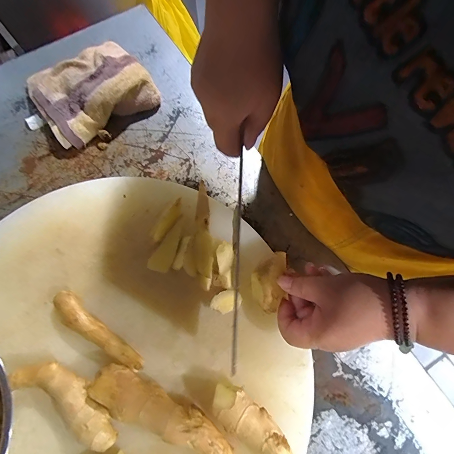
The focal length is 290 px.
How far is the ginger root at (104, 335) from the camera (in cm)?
29.5
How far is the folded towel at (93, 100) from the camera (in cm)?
45.2
